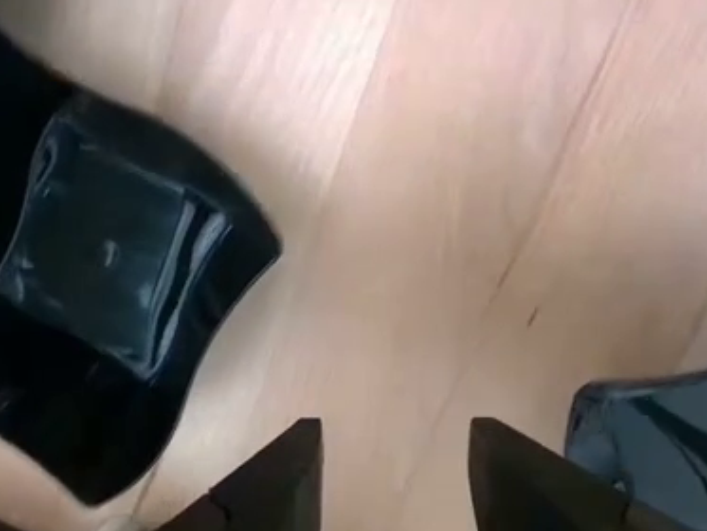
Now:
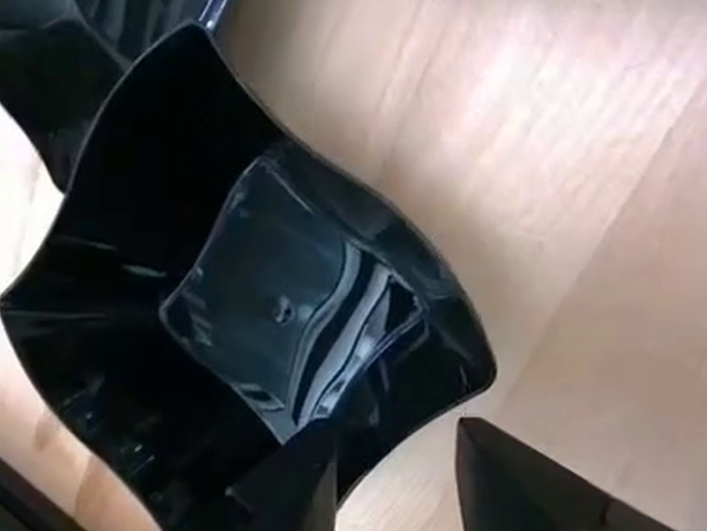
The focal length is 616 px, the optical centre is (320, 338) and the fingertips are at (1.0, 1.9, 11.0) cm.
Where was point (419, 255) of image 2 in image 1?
[216, 175]
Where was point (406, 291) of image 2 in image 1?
[211, 209]
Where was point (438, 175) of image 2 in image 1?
[211, 100]
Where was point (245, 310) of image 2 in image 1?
[74, 262]
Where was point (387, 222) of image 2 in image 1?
[185, 153]
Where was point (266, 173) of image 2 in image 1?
[69, 129]
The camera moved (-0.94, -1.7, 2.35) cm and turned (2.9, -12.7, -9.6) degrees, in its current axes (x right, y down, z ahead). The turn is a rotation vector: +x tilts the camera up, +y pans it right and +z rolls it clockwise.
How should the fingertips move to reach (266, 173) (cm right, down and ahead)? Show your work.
In image 1: (69, 129)
Lens distortion: too large to triangulate
Estimated depth ≈ 12.3 cm
Right of the camera = (x - centre x) × depth / focal length = (266 - 320) × 12.3 / 616 = -1.1 cm
Down from the camera = (y - centre y) × depth / focal length = (173 - 338) × 12.3 / 616 = -3.3 cm
Offset = (right, down, depth) - fingertips = (-1.1, -3.3, 12.3) - (1.0, 1.9, 11.0) = (-2.1, -5.2, 1.3) cm
Would closing now pinch that exact spot? no
